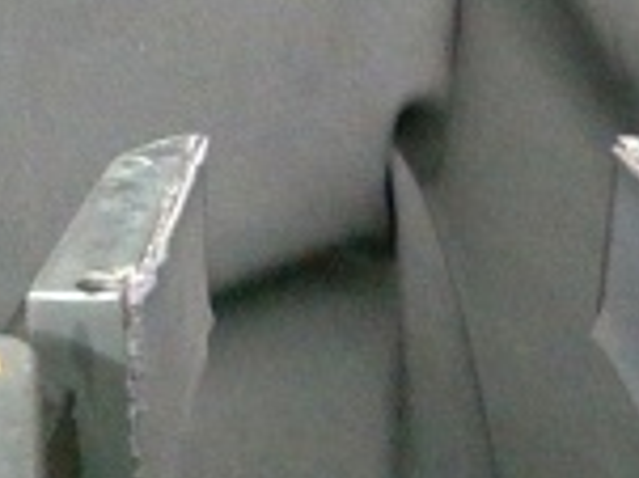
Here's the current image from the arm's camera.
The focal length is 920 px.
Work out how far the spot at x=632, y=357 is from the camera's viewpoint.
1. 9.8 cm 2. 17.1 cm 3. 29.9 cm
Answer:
1
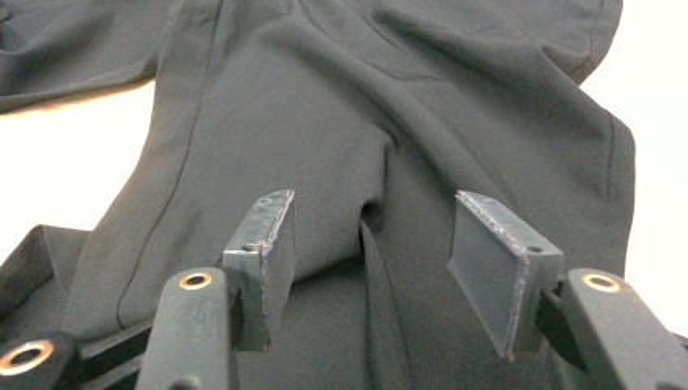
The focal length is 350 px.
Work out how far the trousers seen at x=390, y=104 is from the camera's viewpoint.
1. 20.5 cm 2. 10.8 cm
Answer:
1
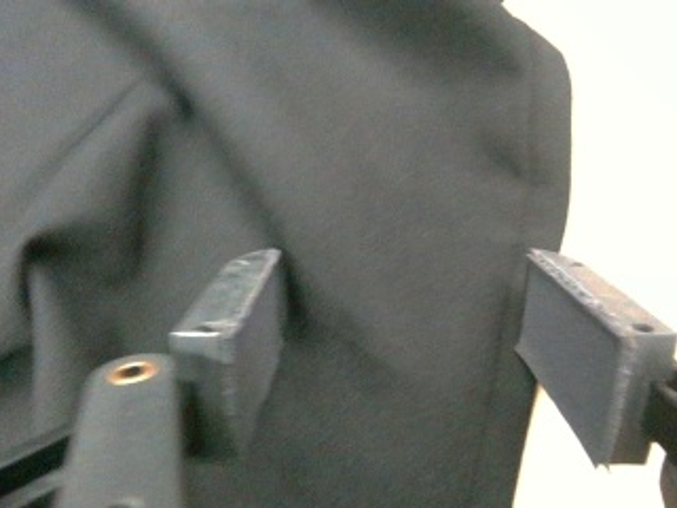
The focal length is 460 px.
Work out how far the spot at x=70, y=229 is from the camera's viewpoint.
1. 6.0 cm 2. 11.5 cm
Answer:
2
